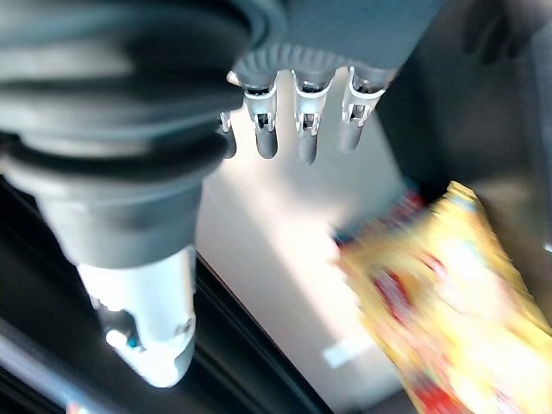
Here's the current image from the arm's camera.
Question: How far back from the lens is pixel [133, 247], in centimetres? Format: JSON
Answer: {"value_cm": 7}

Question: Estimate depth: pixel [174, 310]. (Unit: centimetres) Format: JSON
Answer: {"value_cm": 9}

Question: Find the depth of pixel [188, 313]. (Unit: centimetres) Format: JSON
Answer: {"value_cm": 10}

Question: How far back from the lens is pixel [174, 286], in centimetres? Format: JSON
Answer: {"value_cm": 8}

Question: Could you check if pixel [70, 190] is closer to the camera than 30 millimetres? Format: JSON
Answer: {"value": false}

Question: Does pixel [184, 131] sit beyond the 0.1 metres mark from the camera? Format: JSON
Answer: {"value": false}

